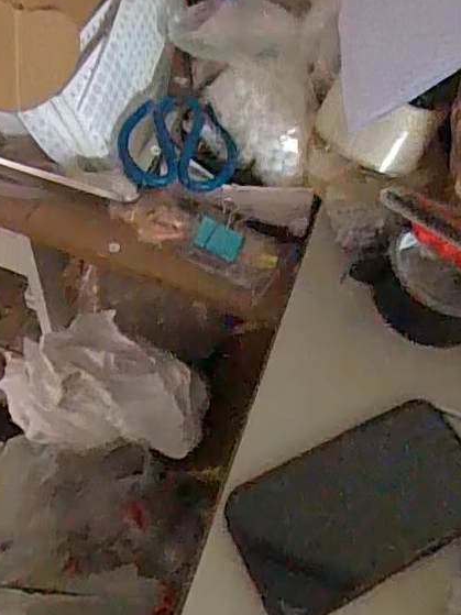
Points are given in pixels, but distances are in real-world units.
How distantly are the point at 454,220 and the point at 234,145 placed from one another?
0.687 ft

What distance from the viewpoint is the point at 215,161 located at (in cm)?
58.9

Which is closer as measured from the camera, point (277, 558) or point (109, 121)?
point (277, 558)

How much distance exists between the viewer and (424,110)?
1.501ft

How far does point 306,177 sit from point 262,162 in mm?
56

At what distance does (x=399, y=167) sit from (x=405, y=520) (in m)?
0.26

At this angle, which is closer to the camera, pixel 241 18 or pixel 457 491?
pixel 457 491

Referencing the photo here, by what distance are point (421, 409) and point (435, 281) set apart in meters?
0.11

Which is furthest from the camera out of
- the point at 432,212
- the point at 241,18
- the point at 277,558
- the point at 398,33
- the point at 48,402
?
the point at 48,402

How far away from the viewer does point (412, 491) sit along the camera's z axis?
0.42 m

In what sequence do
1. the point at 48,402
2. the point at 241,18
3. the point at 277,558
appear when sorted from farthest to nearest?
the point at 48,402 > the point at 241,18 > the point at 277,558

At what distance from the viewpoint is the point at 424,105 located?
18.13 inches

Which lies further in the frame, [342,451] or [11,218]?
[11,218]

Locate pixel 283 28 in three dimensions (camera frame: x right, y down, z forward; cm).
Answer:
(5.3, -28.0, 61.3)

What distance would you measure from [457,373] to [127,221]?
31.6 centimetres

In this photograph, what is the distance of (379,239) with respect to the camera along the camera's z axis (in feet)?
1.67

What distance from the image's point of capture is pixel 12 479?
759mm

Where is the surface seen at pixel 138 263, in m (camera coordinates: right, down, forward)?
(-0.088, -0.043, 0.603)

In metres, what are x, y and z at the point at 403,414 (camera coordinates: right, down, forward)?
(0.116, 0.070, 0.439)

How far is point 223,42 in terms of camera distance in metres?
0.61

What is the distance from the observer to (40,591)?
27.85 inches

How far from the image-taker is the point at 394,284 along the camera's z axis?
1.647 feet

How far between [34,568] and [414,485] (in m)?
0.47
